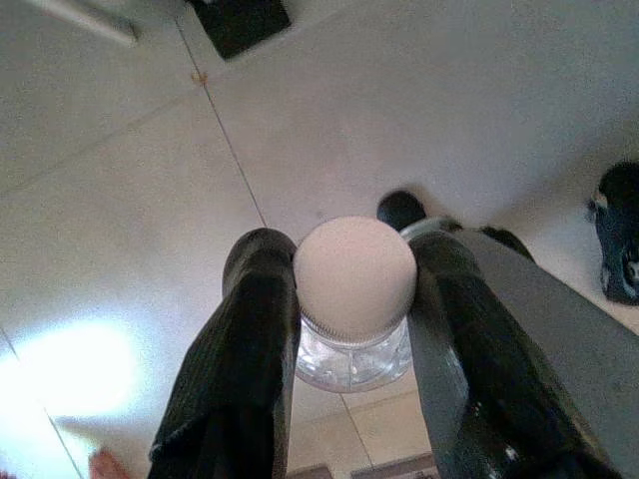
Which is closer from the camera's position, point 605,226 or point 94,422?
point 605,226

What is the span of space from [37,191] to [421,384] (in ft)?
2.81

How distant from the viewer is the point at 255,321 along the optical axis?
6.6cm

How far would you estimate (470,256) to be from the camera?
0.09m

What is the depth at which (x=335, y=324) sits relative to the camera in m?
0.08

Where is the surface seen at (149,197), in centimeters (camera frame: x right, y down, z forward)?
(-29.6, -7.1, 69.5)

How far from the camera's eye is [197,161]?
667mm

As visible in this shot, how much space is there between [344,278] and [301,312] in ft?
0.04

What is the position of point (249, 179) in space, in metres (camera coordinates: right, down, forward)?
(-0.117, -0.095, 0.655)

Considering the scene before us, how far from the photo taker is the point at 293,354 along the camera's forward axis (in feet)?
0.25

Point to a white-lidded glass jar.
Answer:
[354,293]

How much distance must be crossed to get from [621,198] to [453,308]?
1.947ft

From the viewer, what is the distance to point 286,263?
0.09m

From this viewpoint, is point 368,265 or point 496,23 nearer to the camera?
point 368,265

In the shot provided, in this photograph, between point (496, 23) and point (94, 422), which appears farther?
point (94, 422)

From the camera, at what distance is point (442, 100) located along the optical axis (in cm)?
57.7

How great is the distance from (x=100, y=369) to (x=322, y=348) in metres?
0.85

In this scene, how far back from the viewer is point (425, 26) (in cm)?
56.4
